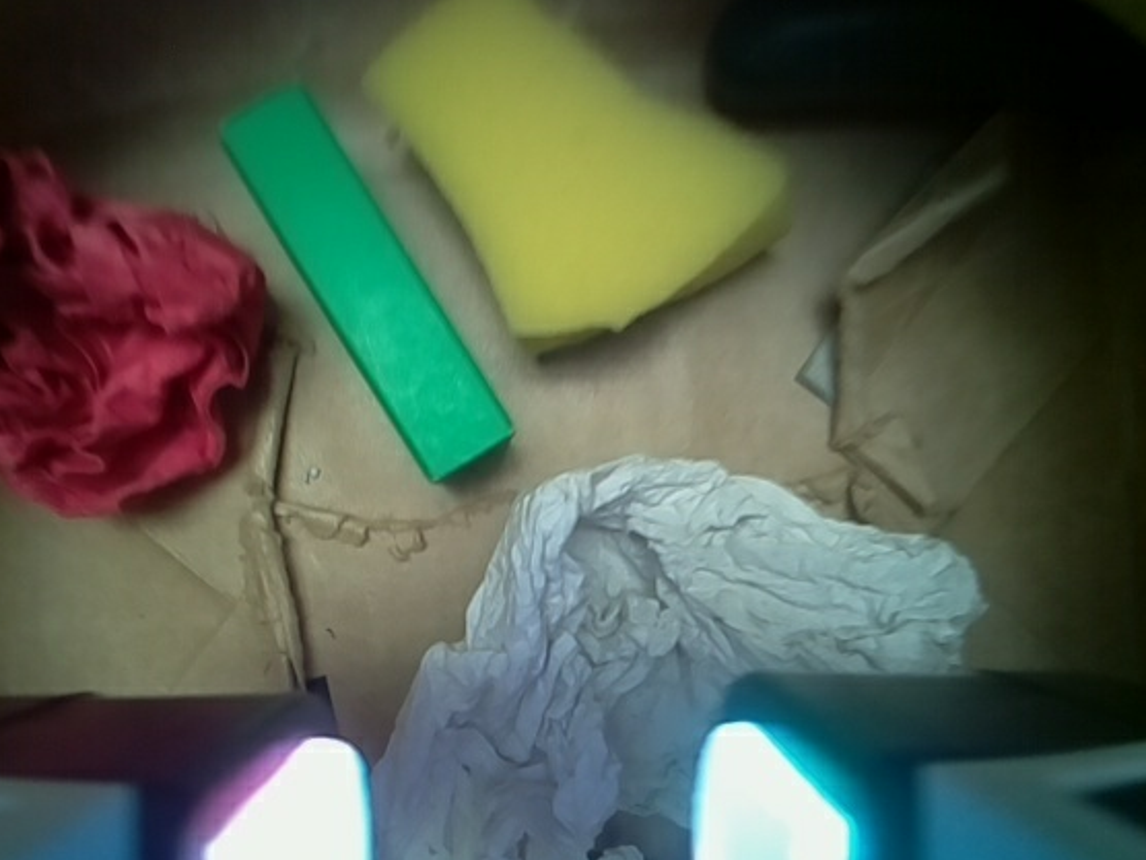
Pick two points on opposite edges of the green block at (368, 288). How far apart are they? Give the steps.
True size ≈ 6.3 cm
Edges: (255, 104), (475, 460)
Size in pixels = √((475 − 255)² + (460 − 104)²) = 418 px
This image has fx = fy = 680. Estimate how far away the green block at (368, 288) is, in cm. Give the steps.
Depth = focal length × true size ÷ size in pixels = 680 × 6.3 ÷ 418 = 10.2 cm
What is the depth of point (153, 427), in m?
0.110
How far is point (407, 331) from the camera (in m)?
0.098
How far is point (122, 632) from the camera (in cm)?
13.0
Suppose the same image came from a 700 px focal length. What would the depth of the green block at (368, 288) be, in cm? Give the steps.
Depth = focal length × true size ÷ size in pixels = 700 × 6.3 ÷ 418 = 10.6 cm
